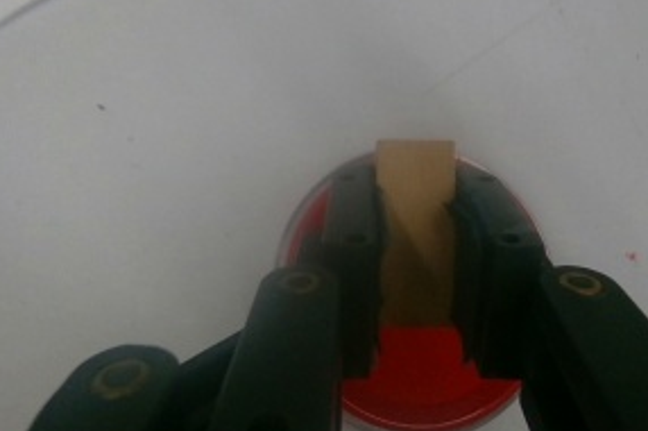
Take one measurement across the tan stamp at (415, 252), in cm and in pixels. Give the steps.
Physical span ~ 3.6 cm
Edges: (415, 141), (415, 325)
Span in the image = 325 - 141 = 184 px
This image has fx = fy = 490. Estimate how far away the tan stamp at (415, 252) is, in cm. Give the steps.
Distance = focal length * physical span / span in the image = 490 * 3.6 / 184 = 9.6 cm
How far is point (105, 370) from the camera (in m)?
0.061
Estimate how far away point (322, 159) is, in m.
0.150
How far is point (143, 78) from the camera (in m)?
0.145
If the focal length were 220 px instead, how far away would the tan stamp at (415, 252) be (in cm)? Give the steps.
Distance = focal length * physical span / span in the image = 220 * 3.6 / 184 = 4.3 cm
